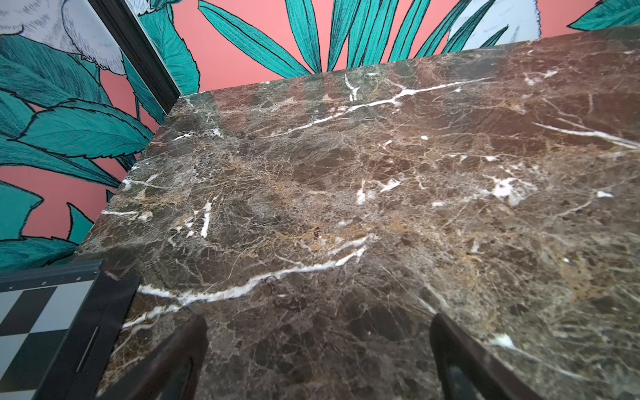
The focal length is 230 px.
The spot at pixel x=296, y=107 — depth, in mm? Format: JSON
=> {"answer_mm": 313}
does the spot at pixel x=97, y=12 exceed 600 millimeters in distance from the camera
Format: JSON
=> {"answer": false}
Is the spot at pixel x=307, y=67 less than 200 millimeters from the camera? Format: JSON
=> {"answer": false}
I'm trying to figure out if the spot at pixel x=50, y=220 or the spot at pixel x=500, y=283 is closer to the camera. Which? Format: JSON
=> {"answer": "spot at pixel x=500, y=283"}
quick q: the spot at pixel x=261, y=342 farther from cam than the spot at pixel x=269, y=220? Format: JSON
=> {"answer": false}
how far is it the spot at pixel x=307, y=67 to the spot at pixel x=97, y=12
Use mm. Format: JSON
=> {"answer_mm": 297}
